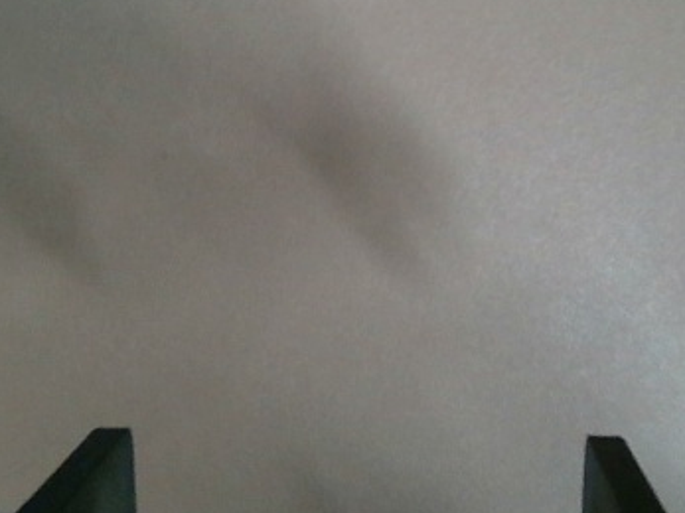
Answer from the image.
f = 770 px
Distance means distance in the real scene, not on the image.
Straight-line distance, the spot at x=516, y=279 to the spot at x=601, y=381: 5 centimeters.
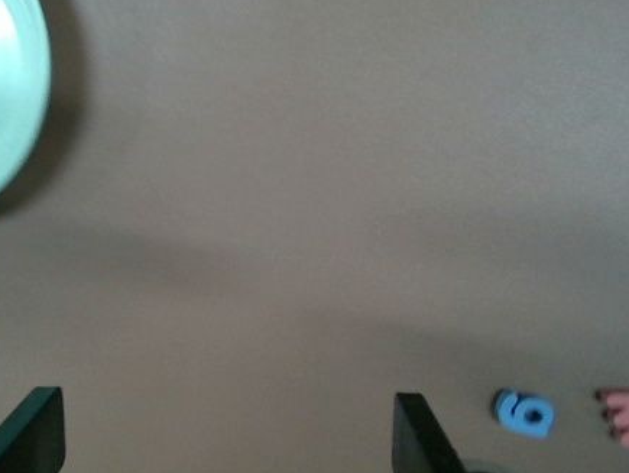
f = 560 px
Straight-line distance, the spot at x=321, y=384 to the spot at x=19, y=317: 20 centimeters.
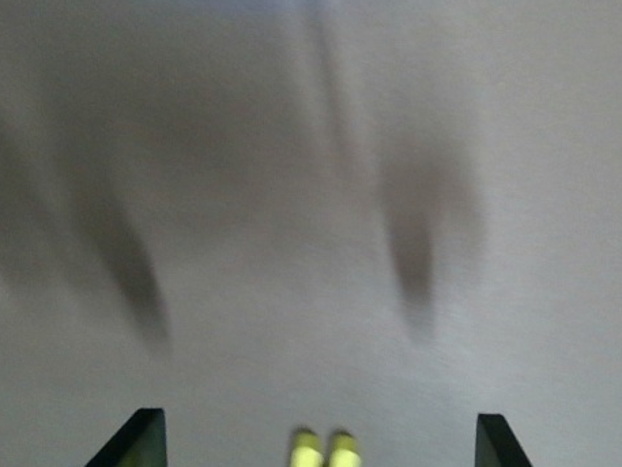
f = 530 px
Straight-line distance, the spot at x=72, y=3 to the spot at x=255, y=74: 5 centimeters.
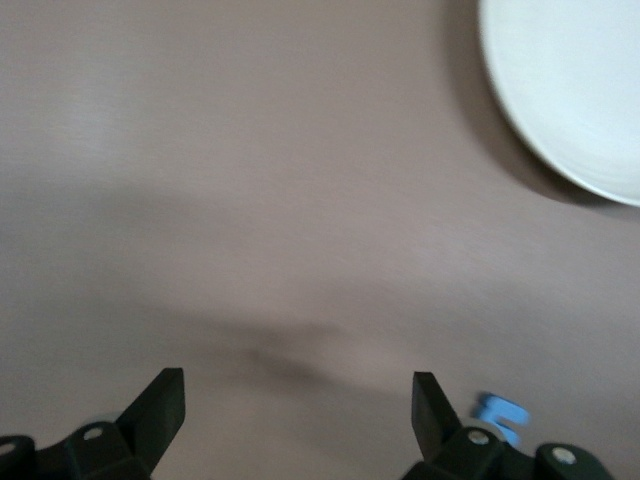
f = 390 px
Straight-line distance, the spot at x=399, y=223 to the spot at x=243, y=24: 14 centimeters.
